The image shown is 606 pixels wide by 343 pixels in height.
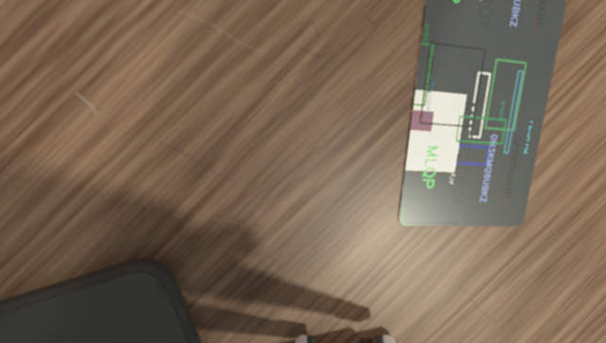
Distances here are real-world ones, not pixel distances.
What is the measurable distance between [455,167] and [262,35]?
3.22 inches

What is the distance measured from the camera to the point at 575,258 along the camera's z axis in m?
0.157

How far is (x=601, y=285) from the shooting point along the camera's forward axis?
0.533 feet

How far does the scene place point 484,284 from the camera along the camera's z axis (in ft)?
0.500

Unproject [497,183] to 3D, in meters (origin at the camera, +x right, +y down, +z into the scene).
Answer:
(0.075, 0.004, 0.143)

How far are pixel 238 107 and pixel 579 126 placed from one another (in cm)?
13.1

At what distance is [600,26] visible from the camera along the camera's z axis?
0.137m

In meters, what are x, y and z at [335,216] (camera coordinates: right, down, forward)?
(0.012, 0.016, 0.137)

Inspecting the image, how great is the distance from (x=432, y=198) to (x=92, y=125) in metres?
0.115

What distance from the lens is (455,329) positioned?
15.5 cm

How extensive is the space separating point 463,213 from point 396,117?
47 mm

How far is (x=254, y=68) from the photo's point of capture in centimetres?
12.3

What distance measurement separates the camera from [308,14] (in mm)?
122

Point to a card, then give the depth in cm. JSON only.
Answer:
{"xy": [478, 103], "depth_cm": 13.5}

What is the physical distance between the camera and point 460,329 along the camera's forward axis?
6.10 inches
